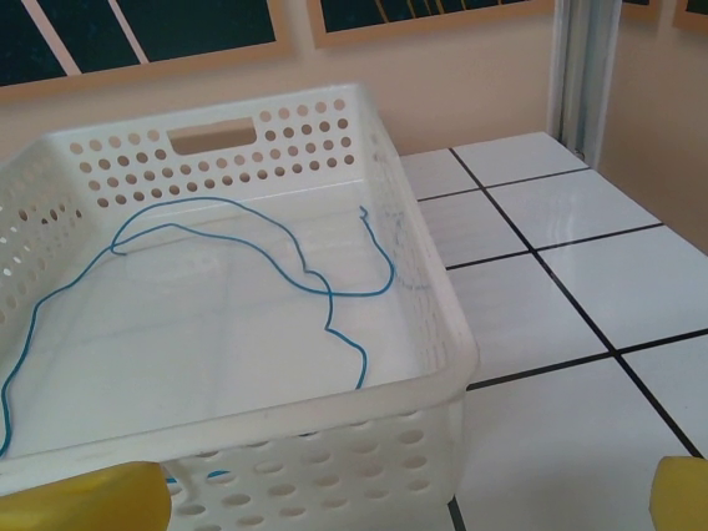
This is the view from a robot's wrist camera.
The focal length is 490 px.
- Identify whether the white basket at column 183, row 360 is left or right of the gripper in the image.
- Left, judging by the image.
- Along the approach axis only, how far from the fingertips to the white basket (inches)?
- About 6.3 inches along the axis.
